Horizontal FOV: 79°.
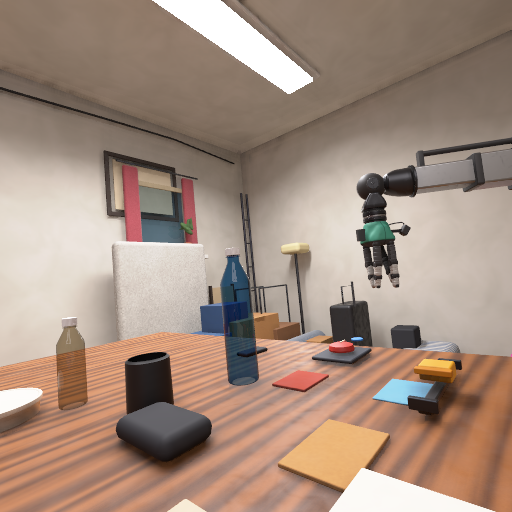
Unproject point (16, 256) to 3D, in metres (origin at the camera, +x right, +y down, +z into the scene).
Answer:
(-2.045, 0.004, 2.649)

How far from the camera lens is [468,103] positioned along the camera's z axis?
3.032 metres

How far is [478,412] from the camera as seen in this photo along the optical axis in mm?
456

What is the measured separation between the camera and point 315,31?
8.625 ft

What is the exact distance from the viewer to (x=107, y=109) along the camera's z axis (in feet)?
11.225

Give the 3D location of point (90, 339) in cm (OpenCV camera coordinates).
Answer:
(-160.7, 81.1, 301.3)

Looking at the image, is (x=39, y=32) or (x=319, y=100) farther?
(x=319, y=100)

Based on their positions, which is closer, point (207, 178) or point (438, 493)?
point (438, 493)

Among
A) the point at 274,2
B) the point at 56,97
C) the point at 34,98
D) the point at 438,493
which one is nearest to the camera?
the point at 438,493

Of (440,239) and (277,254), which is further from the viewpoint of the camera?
(277,254)

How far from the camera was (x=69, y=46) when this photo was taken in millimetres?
2545

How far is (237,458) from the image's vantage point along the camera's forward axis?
0.395 metres

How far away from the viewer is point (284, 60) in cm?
284.5

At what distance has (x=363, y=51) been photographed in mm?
2925

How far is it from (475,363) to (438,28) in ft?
10.612

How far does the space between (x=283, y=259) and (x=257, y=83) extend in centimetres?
225.8

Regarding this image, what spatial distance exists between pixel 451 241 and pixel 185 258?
9.190 ft

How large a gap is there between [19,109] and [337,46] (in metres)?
2.932

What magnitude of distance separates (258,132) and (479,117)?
254.8 cm

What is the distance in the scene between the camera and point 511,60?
2821 mm

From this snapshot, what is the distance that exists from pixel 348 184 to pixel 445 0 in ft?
5.989

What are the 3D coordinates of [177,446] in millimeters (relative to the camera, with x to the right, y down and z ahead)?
(-101, 246, 401)

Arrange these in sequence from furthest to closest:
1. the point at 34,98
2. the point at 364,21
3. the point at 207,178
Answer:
the point at 207,178
the point at 34,98
the point at 364,21
